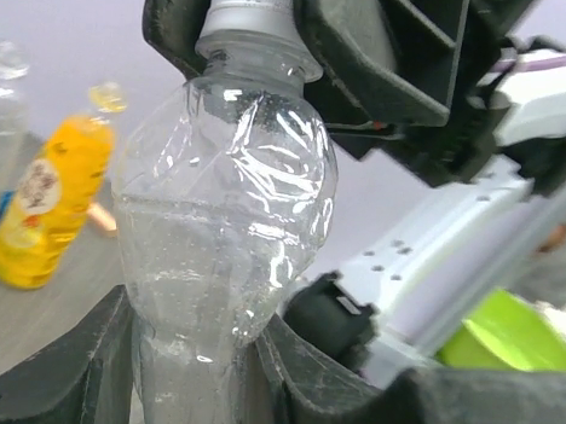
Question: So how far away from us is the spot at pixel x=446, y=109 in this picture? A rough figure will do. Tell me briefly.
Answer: It's roughly 6 inches from the lens.

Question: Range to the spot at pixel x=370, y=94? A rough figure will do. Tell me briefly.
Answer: The depth is 5 inches.

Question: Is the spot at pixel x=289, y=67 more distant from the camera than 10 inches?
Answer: No

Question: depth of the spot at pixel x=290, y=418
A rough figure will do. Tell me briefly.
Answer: Estimated at 3 inches.

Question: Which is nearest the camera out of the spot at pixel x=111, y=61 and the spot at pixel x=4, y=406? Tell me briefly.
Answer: The nearer one is the spot at pixel x=4, y=406.

